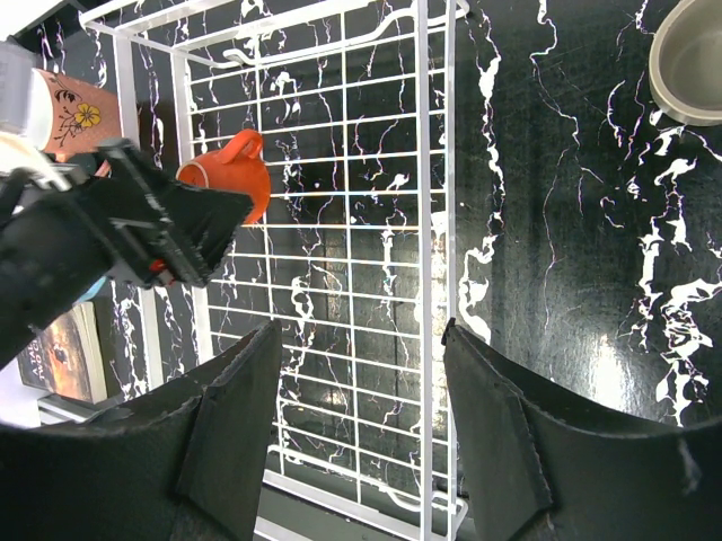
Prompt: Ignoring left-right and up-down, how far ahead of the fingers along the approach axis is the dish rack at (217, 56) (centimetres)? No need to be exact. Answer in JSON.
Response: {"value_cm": 37}

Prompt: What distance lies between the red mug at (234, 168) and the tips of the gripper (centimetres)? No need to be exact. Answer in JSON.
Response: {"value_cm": 25}

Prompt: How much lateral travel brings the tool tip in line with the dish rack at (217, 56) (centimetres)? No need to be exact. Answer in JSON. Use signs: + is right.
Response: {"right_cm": -15}

